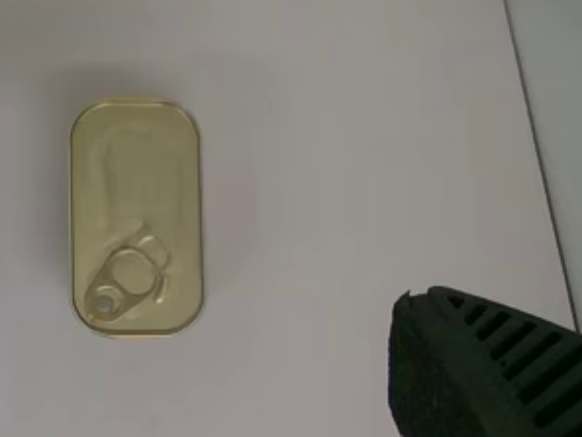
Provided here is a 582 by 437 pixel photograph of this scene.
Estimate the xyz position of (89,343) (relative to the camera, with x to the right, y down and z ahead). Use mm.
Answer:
(-93, 58, 346)

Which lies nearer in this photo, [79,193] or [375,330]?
[79,193]

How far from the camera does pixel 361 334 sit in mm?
380

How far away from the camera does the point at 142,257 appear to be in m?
0.314

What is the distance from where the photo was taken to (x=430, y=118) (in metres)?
0.412

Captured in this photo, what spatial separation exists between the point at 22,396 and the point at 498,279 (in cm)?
24.1

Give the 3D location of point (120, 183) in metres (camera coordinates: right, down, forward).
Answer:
(-0.071, -0.015, 0.317)

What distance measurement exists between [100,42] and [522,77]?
0.223 m

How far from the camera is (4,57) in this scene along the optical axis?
1.187 feet

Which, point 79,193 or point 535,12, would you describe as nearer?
point 79,193

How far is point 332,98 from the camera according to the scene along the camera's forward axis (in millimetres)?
400

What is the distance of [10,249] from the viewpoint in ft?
1.131

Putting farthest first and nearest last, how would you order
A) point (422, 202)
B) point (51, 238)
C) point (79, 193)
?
point (422, 202) → point (51, 238) → point (79, 193)

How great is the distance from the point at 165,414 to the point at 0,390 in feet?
0.249

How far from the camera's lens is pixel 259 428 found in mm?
359

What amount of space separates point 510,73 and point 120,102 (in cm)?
21.6

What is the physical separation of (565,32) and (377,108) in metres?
0.095

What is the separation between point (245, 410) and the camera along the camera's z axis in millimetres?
359

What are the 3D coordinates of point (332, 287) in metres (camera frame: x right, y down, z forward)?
(0.019, 0.034, 0.381)

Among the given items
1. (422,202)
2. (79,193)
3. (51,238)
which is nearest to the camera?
(79,193)

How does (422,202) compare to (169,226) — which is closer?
(169,226)

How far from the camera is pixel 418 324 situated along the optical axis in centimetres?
10.6
